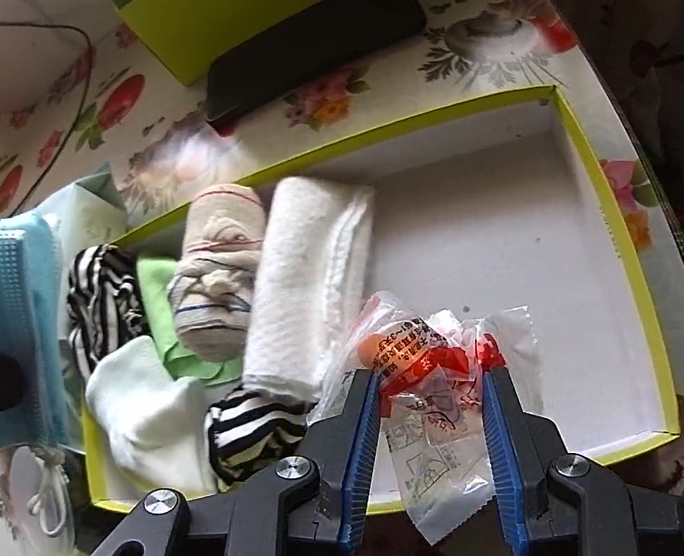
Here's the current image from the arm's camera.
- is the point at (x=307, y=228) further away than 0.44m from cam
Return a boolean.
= false
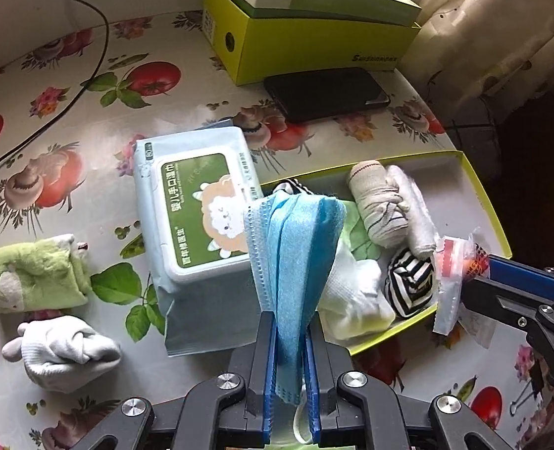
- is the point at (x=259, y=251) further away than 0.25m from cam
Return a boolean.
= false
